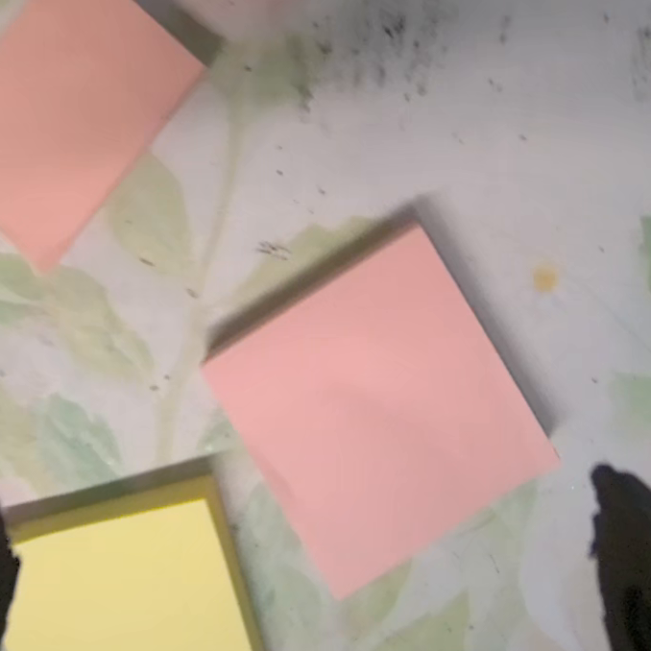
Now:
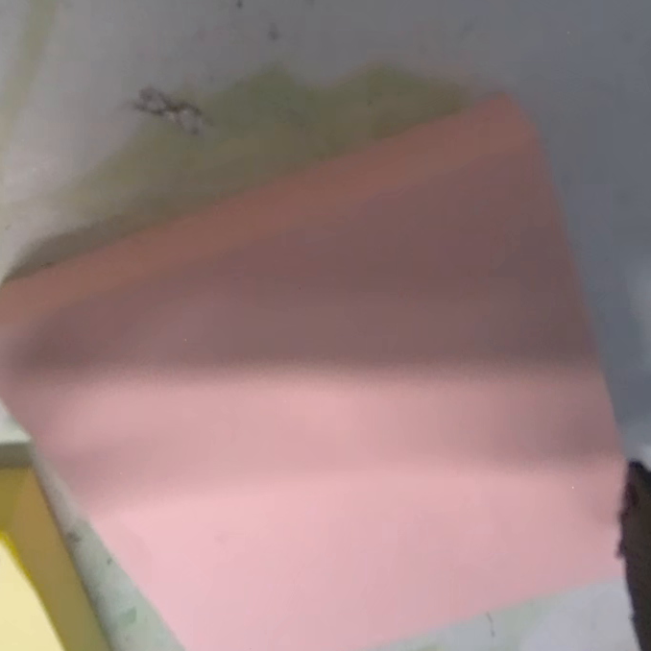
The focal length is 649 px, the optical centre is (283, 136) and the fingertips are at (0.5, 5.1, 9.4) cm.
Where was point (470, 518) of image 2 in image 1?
[444, 439]
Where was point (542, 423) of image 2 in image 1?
[473, 377]
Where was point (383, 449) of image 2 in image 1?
[391, 399]
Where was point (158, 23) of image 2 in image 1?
[265, 214]
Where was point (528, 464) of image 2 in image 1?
[472, 401]
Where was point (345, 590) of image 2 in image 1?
[391, 509]
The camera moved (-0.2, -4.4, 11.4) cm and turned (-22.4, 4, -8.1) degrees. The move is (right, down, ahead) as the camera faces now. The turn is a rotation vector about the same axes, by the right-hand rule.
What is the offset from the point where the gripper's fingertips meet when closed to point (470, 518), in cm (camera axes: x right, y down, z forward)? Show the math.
Same point in image 1: (444, 439)
Lens distortion: small
Without the rotation = (444, 439) rotated by (22.4, -4, 8.1) degrees = (361, 179)
Disparity in y = 179 - 518 = -339 px
Pixels from centre = 179 - 136 = 43 px
Depth = (focal length * move down - pixels from centre * move ahead) / disparity = (649 * (-4.4) - 43 * 11.4) / (-339) = (-2855.6 - 490.2) / (-339) = -3345.8 / (-339) = 9.9 cm
Right of the camera ~ 2.8 cm
Down from the camera ~ 5.4 cm
From the fingertips = (right, down, depth) - fingertips = (2.8, 5.4, 9.9) - (0.5, 5.1, 9.4) = (2.3, 0.3, 0.5) cm
Between the fingers? maybe
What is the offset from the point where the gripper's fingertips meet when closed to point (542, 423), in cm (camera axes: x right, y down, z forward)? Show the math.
Same point in image 1: (473, 377)
Lens distortion: small
Without the rotation = (473, 377) rotated by (22.4, -4, 8.1) degrees = (398, 131)
Disparity in y = 131 - 423 = -292 px
Pixels from centre = 131 - 136 = -5 px
Depth = (focal length * move down - pixels from centre * move ahead) / disparity = (649 * (-4.4) - (-5) * 11.4) / (-292) = (-2855.6 - (-57)) / (-292) = -2798.6 / (-292) = 9.6 cm
Right of the camera ~ 3.8 cm
Down from the camera ~ 4.0 cm
From the fingertips = (right, down, depth) - fingertips = (3.8, 4.0, 9.6) - (0.5, 5.1, 9.4) = (3.3, -1.1, 0.2) cm
Between the fingers? maybe
